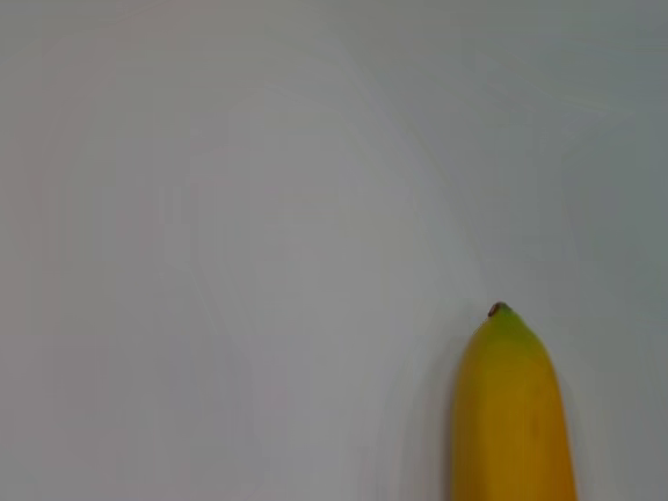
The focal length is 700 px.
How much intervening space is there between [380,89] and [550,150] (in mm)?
84

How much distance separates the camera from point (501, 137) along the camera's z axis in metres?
0.327

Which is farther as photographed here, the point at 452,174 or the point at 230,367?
the point at 452,174

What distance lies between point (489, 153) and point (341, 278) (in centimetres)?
10.0

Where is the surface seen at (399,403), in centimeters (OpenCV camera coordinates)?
(2.2, 5.2, 24.1)

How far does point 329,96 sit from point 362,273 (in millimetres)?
104

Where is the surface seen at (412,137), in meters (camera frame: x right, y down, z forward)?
(0.036, -0.052, 0.323)

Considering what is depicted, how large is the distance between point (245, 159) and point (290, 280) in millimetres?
67

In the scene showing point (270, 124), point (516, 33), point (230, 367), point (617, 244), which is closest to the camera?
point (230, 367)

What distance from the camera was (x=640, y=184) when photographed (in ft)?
1.029

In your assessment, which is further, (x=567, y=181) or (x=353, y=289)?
(x=567, y=181)

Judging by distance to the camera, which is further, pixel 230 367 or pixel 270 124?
pixel 270 124

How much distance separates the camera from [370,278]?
271 millimetres

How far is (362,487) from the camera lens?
22.3 cm

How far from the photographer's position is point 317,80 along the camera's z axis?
1.119 feet

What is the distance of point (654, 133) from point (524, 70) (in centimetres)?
7.0

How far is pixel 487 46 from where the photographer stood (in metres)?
0.370

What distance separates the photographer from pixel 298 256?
0.904ft

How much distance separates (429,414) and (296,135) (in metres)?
0.143

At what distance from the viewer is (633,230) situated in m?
0.297

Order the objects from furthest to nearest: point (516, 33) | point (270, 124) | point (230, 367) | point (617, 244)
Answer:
point (516, 33), point (270, 124), point (617, 244), point (230, 367)

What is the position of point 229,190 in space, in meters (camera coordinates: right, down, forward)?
(-0.044, -0.025, 0.294)

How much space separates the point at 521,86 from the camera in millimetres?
352
